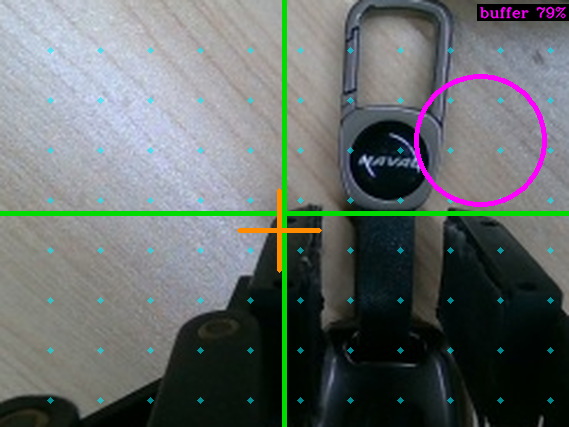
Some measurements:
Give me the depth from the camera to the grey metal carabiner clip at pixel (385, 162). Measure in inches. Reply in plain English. About 3.4 inches from the camera.
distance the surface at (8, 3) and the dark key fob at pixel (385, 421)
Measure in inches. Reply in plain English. 4.4 inches or so.
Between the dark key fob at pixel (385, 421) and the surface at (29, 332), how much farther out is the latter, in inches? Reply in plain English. About 1.6 inches further away.
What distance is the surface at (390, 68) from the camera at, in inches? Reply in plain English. That's 4.2 inches.
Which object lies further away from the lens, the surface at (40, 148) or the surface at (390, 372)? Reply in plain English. It would be the surface at (40, 148).
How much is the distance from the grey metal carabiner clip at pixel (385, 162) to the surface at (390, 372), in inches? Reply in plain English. approx 1.5 inches
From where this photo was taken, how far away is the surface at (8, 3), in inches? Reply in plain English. The surface at (8, 3) sits about 4.4 inches away.
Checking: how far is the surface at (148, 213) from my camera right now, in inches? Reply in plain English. Maybe 4.6 inches.
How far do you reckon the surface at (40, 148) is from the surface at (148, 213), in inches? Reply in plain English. ~1.1 inches
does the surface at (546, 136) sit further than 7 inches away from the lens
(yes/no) no
